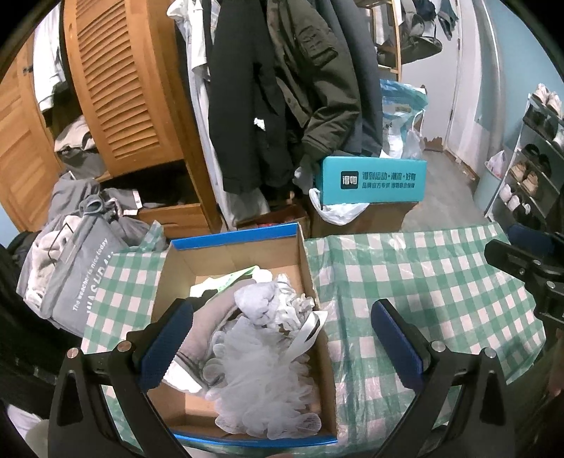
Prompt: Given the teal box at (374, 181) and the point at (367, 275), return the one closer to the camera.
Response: the point at (367, 275)

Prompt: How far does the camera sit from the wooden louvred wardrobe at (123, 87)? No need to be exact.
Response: 42 cm

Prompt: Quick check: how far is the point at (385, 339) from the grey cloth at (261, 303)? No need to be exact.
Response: 20 cm

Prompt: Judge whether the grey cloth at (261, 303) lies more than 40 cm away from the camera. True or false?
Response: false

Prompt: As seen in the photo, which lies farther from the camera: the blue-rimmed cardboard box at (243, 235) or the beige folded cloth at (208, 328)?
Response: the blue-rimmed cardboard box

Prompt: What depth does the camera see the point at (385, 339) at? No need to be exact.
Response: 8 cm

